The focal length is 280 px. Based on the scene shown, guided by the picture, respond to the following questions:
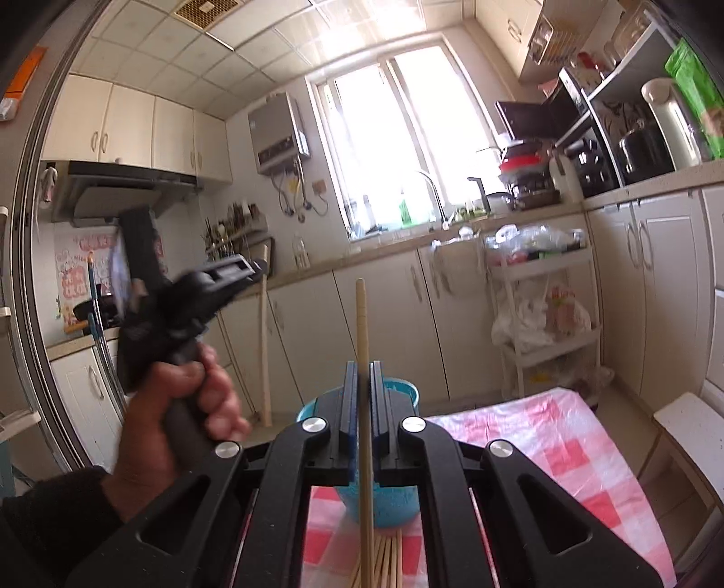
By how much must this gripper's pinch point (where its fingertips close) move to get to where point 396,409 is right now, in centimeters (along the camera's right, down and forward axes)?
(0.9, -0.2, -4.3)

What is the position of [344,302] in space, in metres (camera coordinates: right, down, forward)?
(-0.086, -0.001, 1.200)

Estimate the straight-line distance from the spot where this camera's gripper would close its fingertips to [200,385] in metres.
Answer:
0.113

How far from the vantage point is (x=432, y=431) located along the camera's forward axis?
0.231 ft

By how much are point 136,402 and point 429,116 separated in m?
1.970

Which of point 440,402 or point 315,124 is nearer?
point 440,402

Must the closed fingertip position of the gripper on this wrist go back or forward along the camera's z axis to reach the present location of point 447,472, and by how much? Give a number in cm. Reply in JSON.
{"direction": "back", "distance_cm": 7.6}

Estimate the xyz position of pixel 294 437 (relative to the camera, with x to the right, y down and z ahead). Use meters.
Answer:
(-0.019, 0.037, 0.069)

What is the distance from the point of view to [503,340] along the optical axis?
0.850m

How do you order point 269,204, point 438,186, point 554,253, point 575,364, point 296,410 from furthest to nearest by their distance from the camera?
1. point 269,204
2. point 438,186
3. point 296,410
4. point 575,364
5. point 554,253

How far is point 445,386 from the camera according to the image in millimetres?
1138

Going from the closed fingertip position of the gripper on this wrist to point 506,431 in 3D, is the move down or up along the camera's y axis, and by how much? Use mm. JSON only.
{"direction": "down", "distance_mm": 164}

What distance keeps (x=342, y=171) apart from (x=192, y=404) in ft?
6.029

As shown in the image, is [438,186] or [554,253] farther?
[438,186]

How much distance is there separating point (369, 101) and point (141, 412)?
6.868ft

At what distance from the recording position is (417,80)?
4.789ft

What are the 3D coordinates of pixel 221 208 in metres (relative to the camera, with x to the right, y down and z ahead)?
(-1.107, -0.737, 1.878)

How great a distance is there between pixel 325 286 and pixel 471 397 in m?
0.810

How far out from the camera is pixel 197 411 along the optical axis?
146mm

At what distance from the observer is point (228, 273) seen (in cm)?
17.9

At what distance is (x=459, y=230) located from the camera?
975mm

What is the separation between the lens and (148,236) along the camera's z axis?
0.472 feet

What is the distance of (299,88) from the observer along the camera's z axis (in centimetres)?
159.8

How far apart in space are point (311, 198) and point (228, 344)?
1.051 meters

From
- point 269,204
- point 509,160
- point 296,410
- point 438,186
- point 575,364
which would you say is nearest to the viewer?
point 575,364

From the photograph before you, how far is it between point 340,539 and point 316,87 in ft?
8.001

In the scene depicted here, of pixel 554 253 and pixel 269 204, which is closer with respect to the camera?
pixel 554 253
